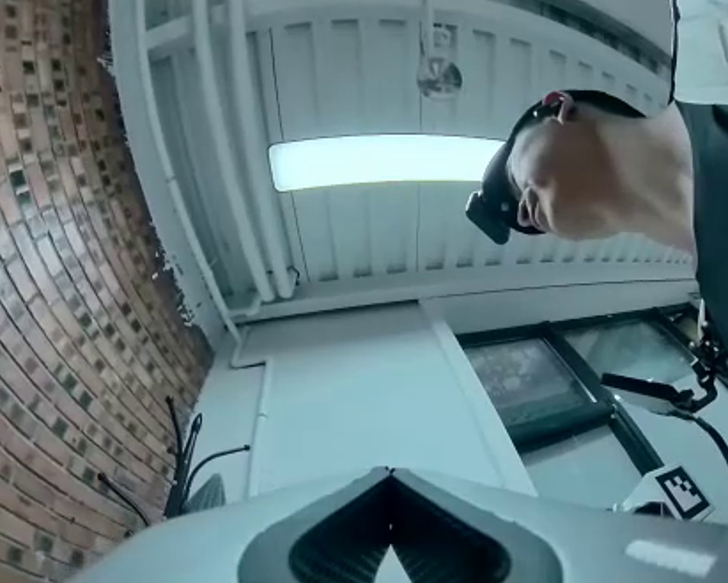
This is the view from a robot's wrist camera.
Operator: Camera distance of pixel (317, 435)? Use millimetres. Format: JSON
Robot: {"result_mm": 1006}
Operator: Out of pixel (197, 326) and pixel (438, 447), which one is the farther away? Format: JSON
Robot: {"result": "pixel (197, 326)"}
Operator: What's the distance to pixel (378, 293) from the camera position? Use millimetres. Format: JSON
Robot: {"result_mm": 1733}
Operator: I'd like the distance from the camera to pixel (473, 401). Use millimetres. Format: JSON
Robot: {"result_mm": 1054}
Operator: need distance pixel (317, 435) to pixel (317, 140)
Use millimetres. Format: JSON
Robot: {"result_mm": 1209}
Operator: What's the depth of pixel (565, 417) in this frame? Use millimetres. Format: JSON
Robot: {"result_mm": 1124}
